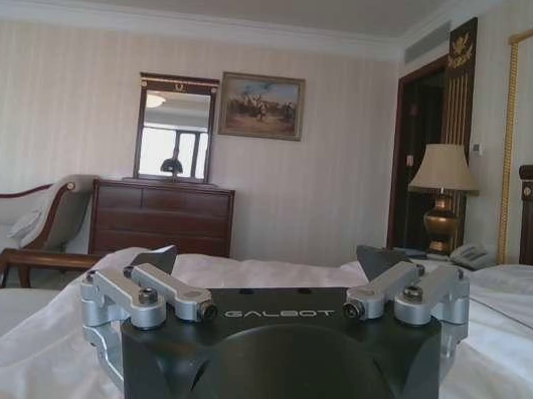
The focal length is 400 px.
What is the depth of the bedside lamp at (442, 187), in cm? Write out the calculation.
Real size ≈ 58.6 cm
Edges: (425, 227), (462, 145)
Size in pixels = √((462 − 425)² + (227 − 145)²) = 90 px
Depth = focal length × real size / size in pixels = 400 × 58.6 / 90 = 260.4 cm
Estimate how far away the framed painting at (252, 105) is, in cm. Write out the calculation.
Real size ≈ 78.5 cm
Edges: (222, 103), (303, 109)
Size in pixels = √((303 − 222)² + (109 − 103)²) = 81 px
Depth = focal length × real size / size in pixels = 400 × 78.5 / 81 = 387.7 cm
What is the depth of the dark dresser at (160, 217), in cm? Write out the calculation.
Real size ≈ 113.7 cm
Edges: (91, 216), (232, 219)
Size in pixels = √((232 − 91)² + (219 − 216)²) = 141 px
Depth = focal length × real size / size in pixels = 400 × 113.7 / 141 = 322.6 cm
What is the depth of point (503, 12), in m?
2.513
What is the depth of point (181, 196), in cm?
325.4
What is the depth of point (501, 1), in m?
2.545
